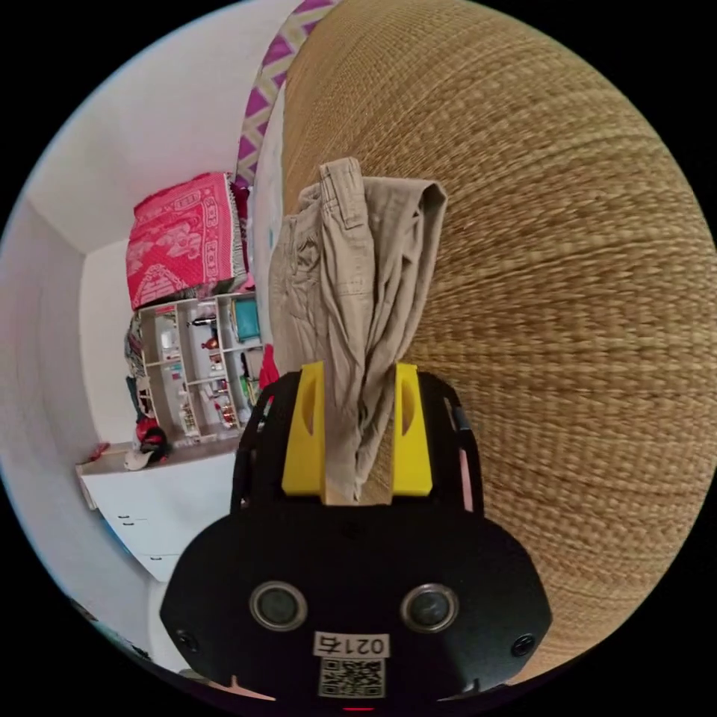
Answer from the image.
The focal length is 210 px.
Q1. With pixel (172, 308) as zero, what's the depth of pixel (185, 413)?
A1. My estimate is 0.3 metres.

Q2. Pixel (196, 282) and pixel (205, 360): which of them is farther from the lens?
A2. Looks like pixel (205, 360).

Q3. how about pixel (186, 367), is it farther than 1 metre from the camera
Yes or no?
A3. yes

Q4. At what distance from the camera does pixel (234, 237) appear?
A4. That's 1.4 metres.

